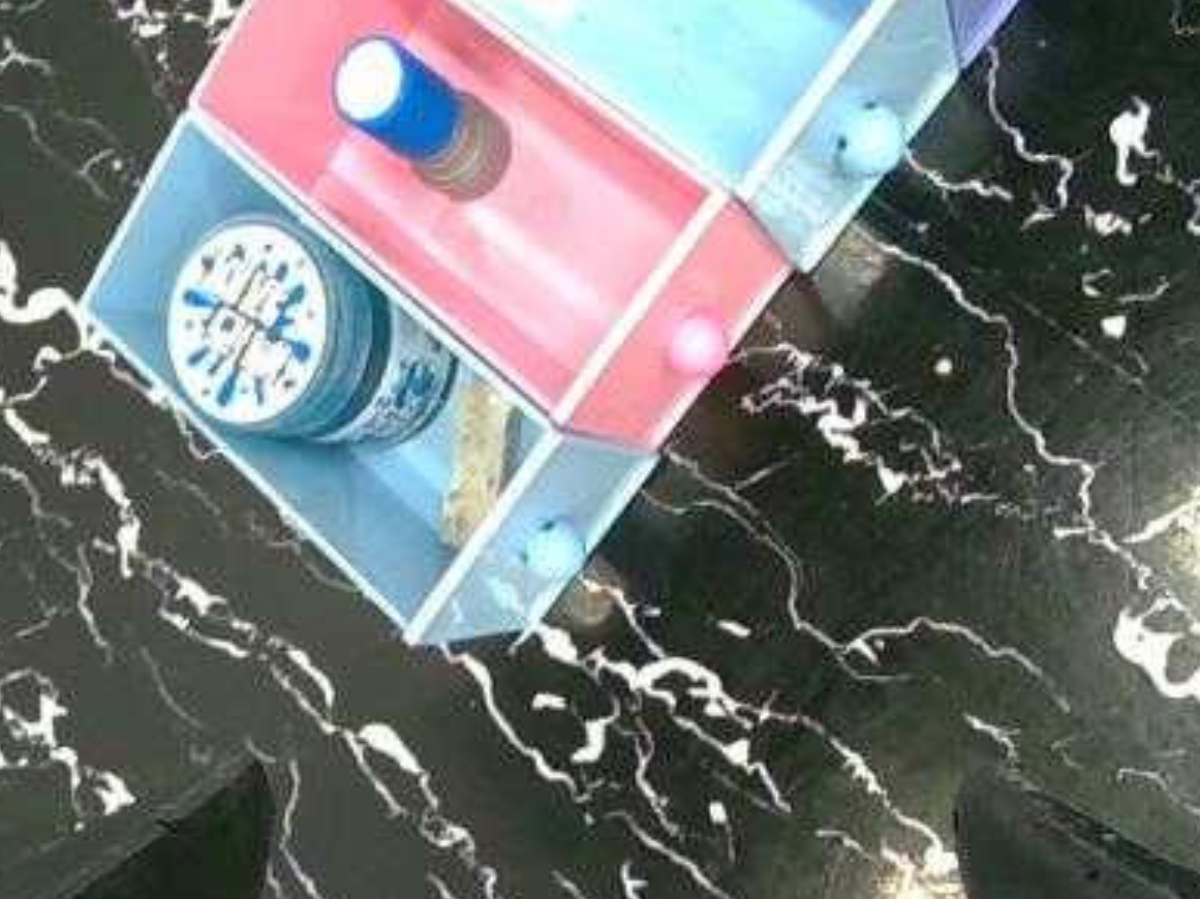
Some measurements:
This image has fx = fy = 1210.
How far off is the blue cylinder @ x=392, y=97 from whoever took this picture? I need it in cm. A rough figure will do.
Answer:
roughly 35 centimetres
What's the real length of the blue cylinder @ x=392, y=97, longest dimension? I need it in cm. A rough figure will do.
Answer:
roughly 4 centimetres
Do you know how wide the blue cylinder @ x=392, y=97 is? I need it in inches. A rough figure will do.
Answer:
roughly 1 inch
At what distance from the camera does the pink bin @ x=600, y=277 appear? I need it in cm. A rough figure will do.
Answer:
roughly 40 centimetres
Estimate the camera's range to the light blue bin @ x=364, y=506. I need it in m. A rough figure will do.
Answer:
roughly 0.39 metres
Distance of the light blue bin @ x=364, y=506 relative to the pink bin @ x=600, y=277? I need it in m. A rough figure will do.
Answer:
roughly 0.11 metres
